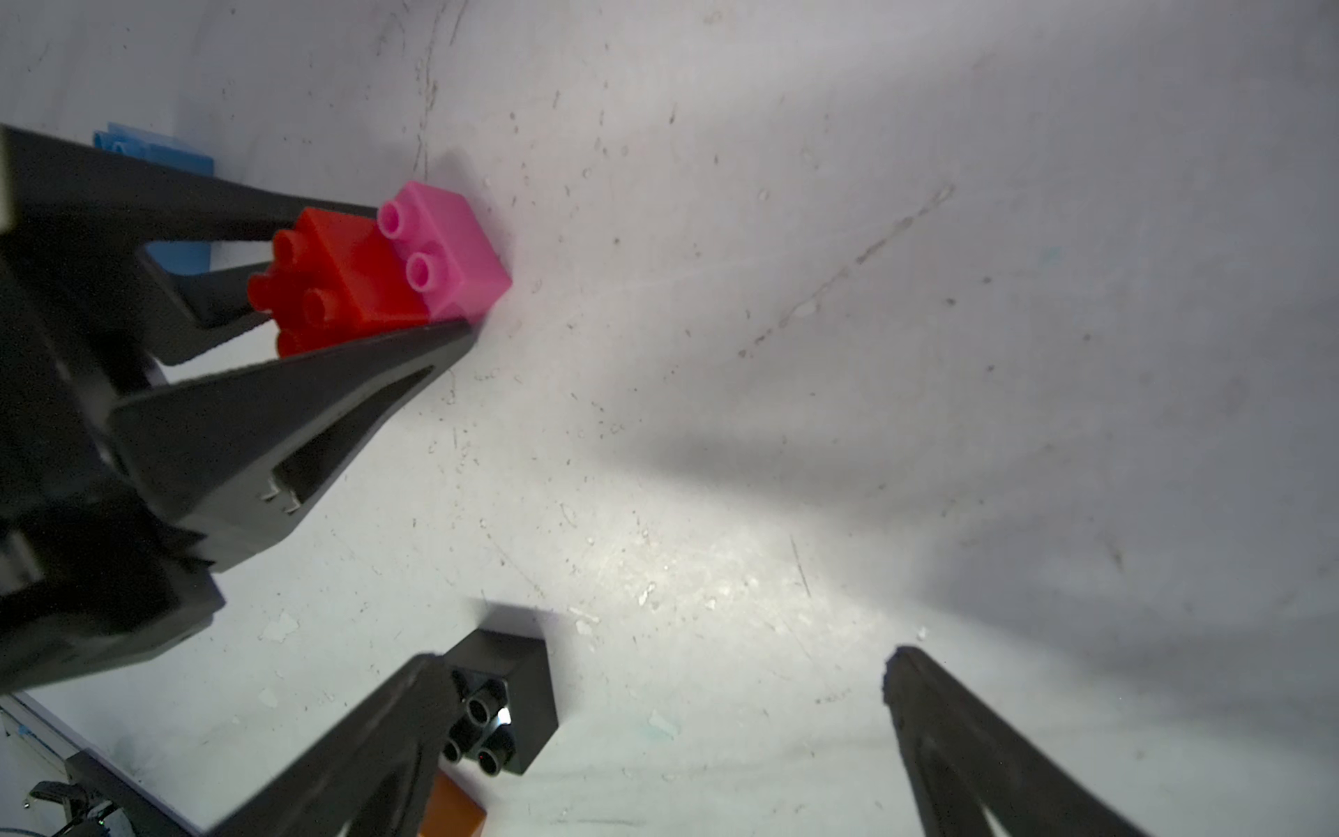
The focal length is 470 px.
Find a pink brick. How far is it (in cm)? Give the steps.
Position in the image: (425, 219)
Edge pixels: (405, 273), (482, 230)
Size in the image = √((482 − 405)² + (273 − 230)²) = 88 px
Physical size ≈ 2.5 cm
Depth = focal length × physical size ÷ size in the image = 470 × 2.5 ÷ 88 = 13.4 cm
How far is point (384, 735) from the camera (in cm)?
7.7
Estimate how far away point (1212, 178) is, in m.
0.08
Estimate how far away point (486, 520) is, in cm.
16.2
